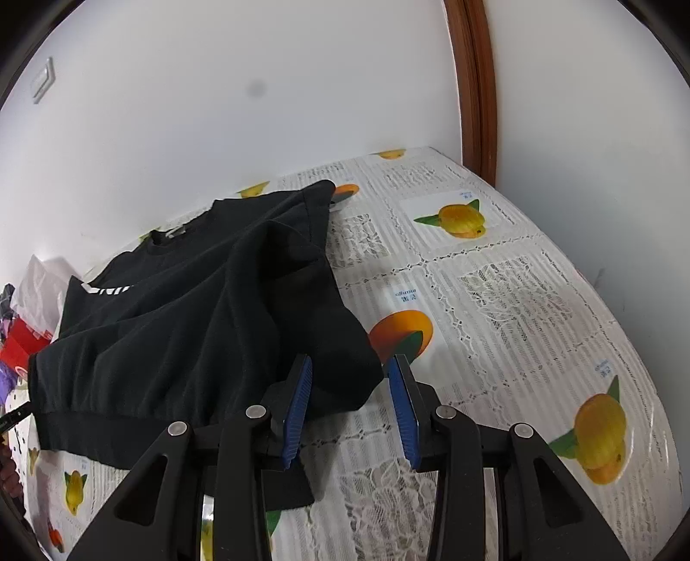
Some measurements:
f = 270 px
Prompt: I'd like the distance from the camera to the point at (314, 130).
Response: 39.5 centimetres

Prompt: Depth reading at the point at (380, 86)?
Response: 34.9 centimetres

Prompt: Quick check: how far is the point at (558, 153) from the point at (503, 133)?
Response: 13.4 centimetres

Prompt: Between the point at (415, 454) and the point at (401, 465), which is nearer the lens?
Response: the point at (415, 454)

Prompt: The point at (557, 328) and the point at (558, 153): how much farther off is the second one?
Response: 9.6 centimetres

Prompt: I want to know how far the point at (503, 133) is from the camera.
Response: 35.5 centimetres

